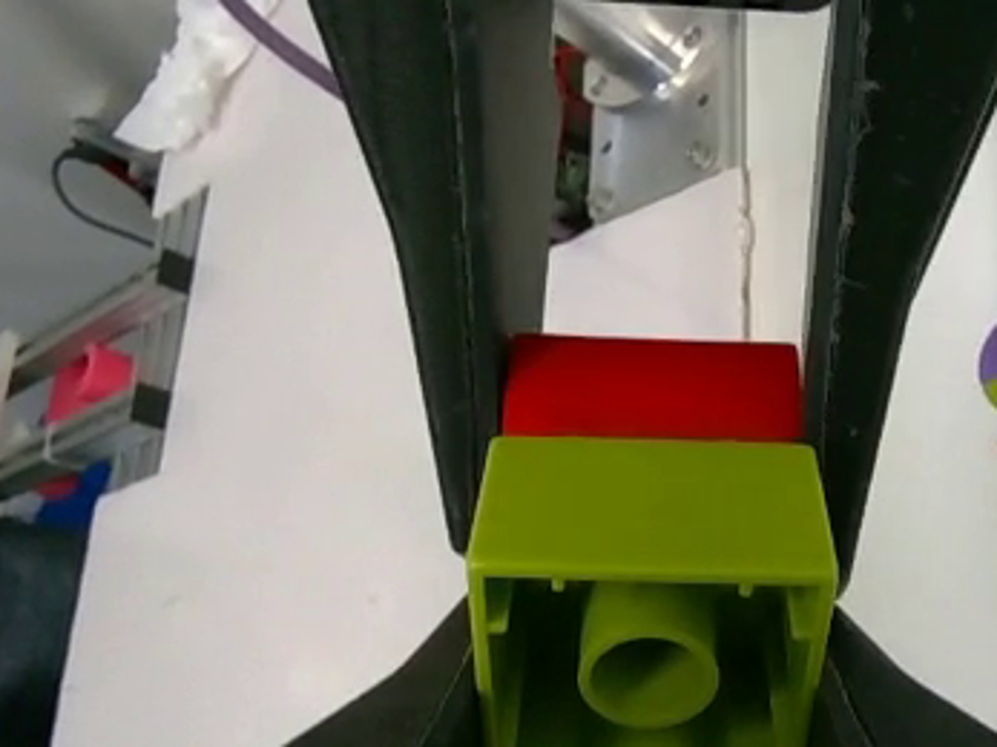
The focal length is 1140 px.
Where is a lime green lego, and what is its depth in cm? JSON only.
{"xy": [650, 578], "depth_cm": 9.8}
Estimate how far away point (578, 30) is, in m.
0.519
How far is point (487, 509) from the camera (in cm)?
10.2
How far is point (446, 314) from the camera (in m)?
0.116
